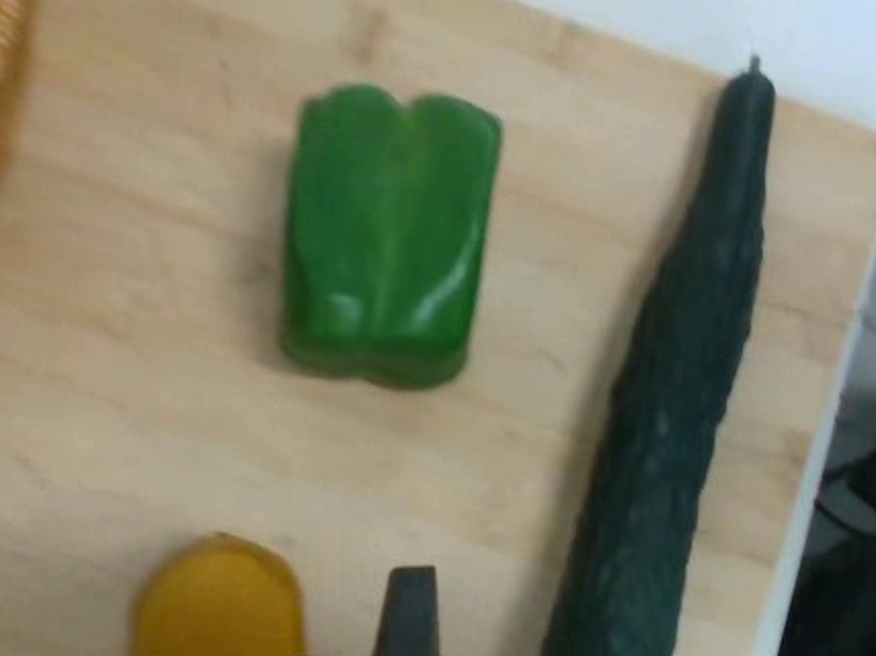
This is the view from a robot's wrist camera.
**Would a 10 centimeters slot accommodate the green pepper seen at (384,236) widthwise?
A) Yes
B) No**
A)

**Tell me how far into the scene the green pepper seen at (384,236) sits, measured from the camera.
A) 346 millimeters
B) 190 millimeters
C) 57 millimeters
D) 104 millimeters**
A)

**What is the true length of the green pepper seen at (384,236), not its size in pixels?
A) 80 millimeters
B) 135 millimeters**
A)

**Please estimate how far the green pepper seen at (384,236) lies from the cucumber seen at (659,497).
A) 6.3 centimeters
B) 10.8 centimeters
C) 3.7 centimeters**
B)

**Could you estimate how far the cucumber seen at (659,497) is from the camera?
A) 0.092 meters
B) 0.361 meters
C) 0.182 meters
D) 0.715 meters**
B)

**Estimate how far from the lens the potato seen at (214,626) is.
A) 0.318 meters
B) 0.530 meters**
A)

